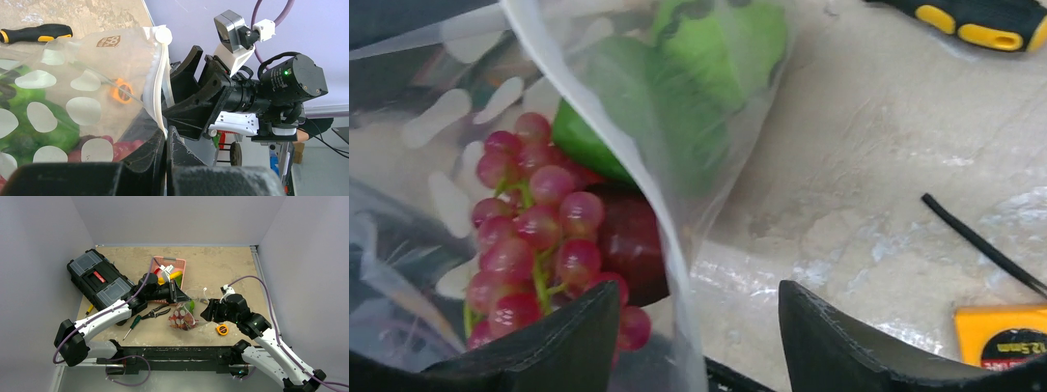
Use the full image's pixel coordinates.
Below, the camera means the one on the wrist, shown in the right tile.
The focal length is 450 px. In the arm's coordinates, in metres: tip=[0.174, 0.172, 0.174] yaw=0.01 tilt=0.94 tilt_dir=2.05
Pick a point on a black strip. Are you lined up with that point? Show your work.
Black strip: at (991, 249)
Going straight down, the gripper lands at: (833, 248)
Offset right in the image ≈ 0.087 m
Offset up in the image ≈ 0.002 m
Image right, in the arm's axes = (cos(yaw), sin(yaw)) = (cos(0.01), sin(0.01)) = (1.000, 0.010)
Image up, in the arm's axes = (-sin(yaw), cos(yaw)) = (-0.010, 1.000)
Move = offset right × image right + offset up × image up = 0.087 × (1.000, 0.010) + 0.002 × (-0.010, 1.000) = (0.087, 0.003) m
New position = tip + move = (0.174, 0.172) + (0.087, 0.003) = (0.261, 0.175) m
Distance to move = √(0.087² + 0.003²) = 0.087 m
Lined up (within 0.02 m)? 0.087 ≥ 0.02, so no
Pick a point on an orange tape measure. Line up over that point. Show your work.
Orange tape measure: at (1017, 333)
Going straight down, the gripper lands at: (833, 248)
Offset right in the image ≈ 0.096 m
Offset up in the image ≈ -0.038 m
Image right, in the arm's axes = (cos(yaw), sin(yaw)) = (cos(0.01), sin(0.01)) = (1.000, 0.010)
Image up, in the arm's axes = (-sin(yaw), cos(yaw)) = (-0.010, 1.000)
Move = offset right × image right + offset up × image up = 0.096 × (1.000, 0.010) + (-0.038) × (-0.010, 1.000) = (0.096, -0.037) m
New position = tip + move = (0.174, 0.172) + (0.096, -0.037) = (0.270, 0.135) m
Distance to move = √(0.096² + (-0.037)²) = 0.103 m
Already lined up (within 0.02 m)? 0.103 ≥ 0.02, so no
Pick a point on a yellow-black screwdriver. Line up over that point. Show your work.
Yellow-black screwdriver: at (960, 8)
Going straight down, the gripper lands at: (833, 248)
Offset right in the image ≈ 0.078 m
Offset up in the image ≈ 0.128 m
Image right, in the arm's axes = (cos(yaw), sin(yaw)) = (cos(0.01), sin(0.01)) = (1.000, 0.010)
Image up, in the arm's axes = (-sin(yaw), cos(yaw)) = (-0.010, 1.000)
Move = offset right × image right + offset up × image up = 0.078 × (1.000, 0.010) + 0.128 × (-0.010, 1.000) = (0.077, 0.129) m
New position = tip + move = (0.174, 0.172) + (0.077, 0.129) = (0.251, 0.301) m
Distance to move = √(0.077² + 0.129²) = 0.150 m
Already lined up (within 0.02 m)? 0.150 ≥ 0.02, so no
